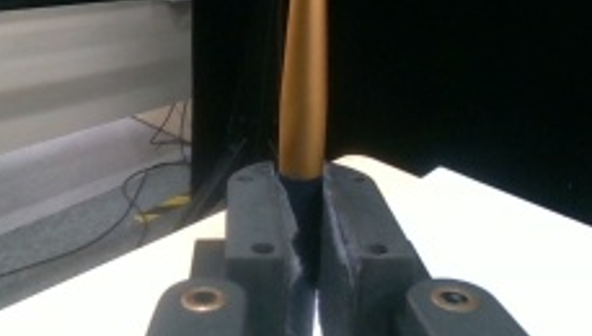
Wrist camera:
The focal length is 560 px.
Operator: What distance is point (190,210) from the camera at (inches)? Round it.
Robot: around 61in
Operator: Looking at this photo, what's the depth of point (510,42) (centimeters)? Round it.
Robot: around 118cm
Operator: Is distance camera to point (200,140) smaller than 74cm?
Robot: no
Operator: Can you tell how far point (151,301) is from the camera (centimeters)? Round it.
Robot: around 39cm
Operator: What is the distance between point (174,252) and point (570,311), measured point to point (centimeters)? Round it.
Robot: around 29cm
